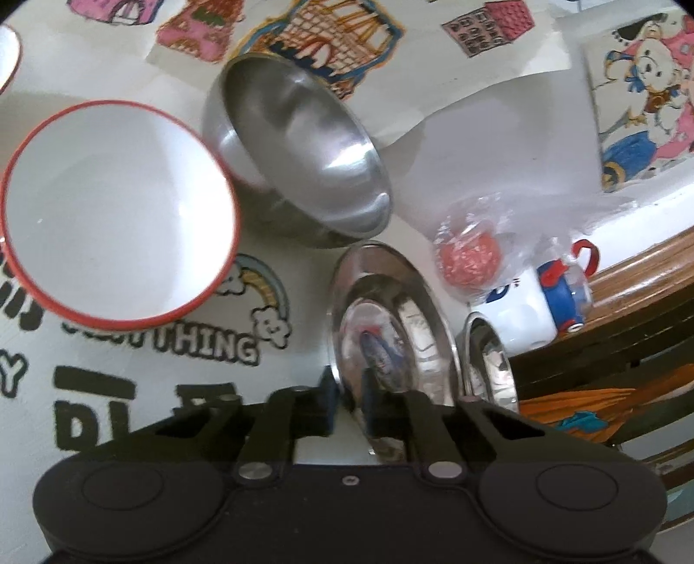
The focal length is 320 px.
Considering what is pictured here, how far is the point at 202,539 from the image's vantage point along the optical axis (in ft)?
0.124

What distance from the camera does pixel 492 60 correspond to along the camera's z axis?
0.559 feet

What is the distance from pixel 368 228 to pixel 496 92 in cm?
17.0

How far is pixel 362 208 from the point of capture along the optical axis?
182mm

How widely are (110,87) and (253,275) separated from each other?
140 mm

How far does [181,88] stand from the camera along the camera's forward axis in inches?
5.99

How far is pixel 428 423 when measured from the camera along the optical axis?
8.1cm

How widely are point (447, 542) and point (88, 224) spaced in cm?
15.0

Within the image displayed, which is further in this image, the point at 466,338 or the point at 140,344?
the point at 466,338

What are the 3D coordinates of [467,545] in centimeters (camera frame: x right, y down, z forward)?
(1.9, 3.9, 3.8)

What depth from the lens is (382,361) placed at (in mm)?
206

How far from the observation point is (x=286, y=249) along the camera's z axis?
0.603 feet

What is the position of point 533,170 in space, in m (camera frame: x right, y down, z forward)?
(0.193, -0.135, 0.282)

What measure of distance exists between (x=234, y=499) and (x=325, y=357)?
12.9 centimetres

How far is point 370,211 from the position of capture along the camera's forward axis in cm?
18.1

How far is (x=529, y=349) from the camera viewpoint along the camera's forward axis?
0.371 meters

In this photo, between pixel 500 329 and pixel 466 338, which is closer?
pixel 466 338

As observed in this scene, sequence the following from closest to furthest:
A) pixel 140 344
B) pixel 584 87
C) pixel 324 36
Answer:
pixel 140 344 → pixel 324 36 → pixel 584 87

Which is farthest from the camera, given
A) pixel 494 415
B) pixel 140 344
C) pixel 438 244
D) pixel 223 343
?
pixel 438 244

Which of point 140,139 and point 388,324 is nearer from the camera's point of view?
point 140,139

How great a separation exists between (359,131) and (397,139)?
6.2 cm

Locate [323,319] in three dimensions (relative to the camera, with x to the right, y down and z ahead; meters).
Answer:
(-0.015, 0.012, 0.187)

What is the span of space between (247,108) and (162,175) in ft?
0.205
